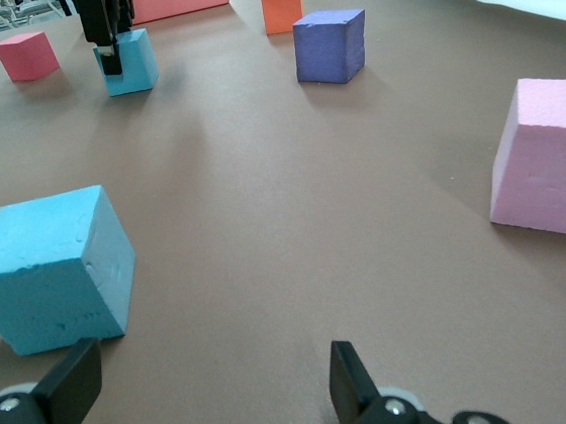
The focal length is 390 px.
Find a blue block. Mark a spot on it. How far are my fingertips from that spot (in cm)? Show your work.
Where the fingertips would meet: at (219, 348), depth ≈ 16.4 cm
Blue block: at (48, 273), depth ≈ 17.9 cm
Ahead = object depth - fingertip depth = 17.9 - 16.4 = 1.5 cm
Right of the fingertips ≈ -8.0 cm
Down from the fingertips ≈ -2.9 cm
Distance = √(ahead² + right² + down²) = √(1.5² + (-8.0)² + (-2.9)²) = 8.6 cm
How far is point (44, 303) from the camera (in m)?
0.190
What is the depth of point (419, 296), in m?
0.200
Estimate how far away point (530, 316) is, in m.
0.181
